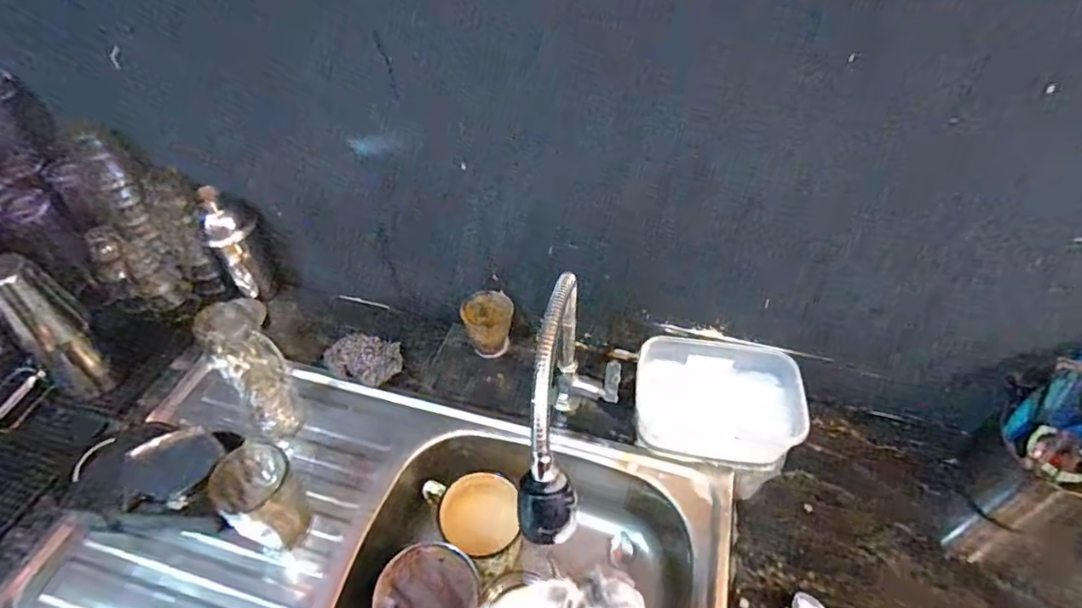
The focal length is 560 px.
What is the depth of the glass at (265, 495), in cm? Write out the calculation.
Edges: (227, 453), (296, 544)
Physical span ≈ 12.9 cm
Apparent span = √((296 - 227)² + (544 - 453)²) = 114 px
Depth = focal length × physical span / apparent span = 560 × 12.9 / 114 = 63.4 cm
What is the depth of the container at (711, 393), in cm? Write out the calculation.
Edges: (634, 401), (807, 401)
Physical span ≈ 22.1 cm
Apparent span = 807 - 634 = 173 px
Depth = focal length × physical span / apparent span = 560 × 22.1 / 173 = 71.5 cm
